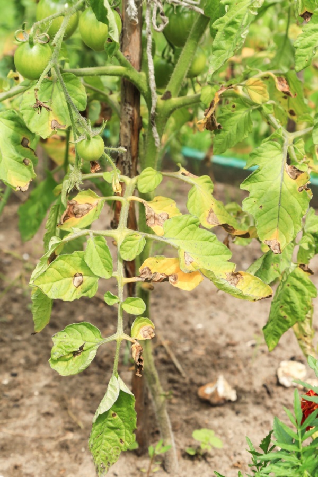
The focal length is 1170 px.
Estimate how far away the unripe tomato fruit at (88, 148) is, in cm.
120.4
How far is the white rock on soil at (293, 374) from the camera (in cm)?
175.2
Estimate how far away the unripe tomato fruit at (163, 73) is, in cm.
141.5
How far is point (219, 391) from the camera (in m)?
1.702
